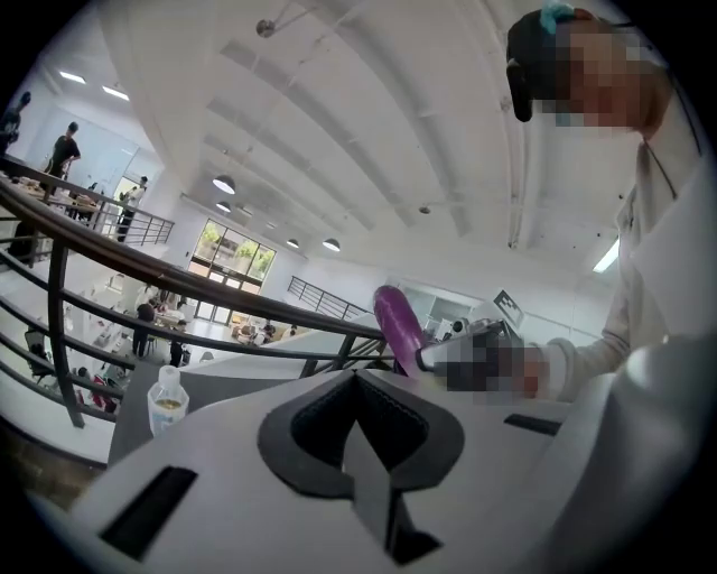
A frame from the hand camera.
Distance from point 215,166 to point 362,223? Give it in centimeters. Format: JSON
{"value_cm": 545.9}
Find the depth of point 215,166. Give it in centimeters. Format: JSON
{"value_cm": 393.5}
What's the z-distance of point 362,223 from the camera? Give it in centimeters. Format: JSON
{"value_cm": 544.6}
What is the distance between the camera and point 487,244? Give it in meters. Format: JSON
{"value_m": 3.313}
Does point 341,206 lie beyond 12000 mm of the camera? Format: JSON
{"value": false}
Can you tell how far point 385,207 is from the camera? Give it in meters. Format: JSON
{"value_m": 4.344}
